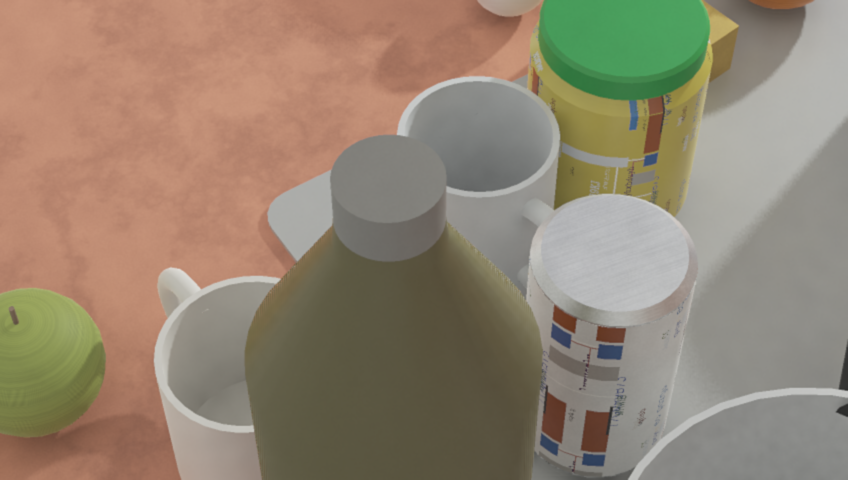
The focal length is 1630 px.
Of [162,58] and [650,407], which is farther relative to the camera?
[162,58]

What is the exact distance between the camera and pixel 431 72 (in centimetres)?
87.5

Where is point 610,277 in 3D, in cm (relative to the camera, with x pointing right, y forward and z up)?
(7.2, 63.2, -1.5)

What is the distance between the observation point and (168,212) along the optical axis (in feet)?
2.67

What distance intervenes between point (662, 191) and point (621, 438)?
138 mm

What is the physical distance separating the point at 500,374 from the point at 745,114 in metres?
0.43

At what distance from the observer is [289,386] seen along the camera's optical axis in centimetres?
45.6

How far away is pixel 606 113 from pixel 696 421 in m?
0.16

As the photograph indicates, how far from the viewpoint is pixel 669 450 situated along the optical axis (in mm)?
623

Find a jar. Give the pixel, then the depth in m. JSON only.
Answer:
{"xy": [623, 94], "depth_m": 0.714}

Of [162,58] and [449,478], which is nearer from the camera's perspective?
[449,478]

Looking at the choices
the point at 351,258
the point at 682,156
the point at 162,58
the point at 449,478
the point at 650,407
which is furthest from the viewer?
the point at 162,58

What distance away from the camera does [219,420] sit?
734mm

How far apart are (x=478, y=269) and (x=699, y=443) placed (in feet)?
0.71

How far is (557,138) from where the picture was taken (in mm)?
727

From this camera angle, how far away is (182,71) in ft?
2.87

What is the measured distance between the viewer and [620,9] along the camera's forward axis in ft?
2.41

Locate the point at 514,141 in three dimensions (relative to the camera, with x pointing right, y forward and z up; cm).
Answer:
(4.3, 77.3, 4.7)
